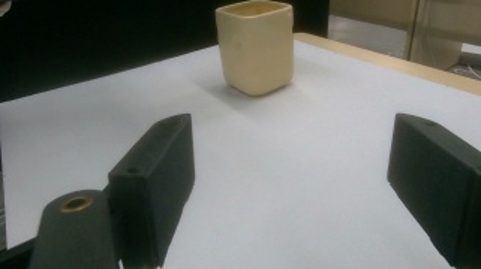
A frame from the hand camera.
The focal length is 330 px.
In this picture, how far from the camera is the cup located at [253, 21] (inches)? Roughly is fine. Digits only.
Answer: 15
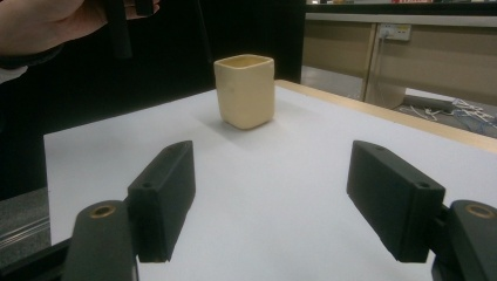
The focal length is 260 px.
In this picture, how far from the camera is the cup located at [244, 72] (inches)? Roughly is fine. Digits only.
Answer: 15
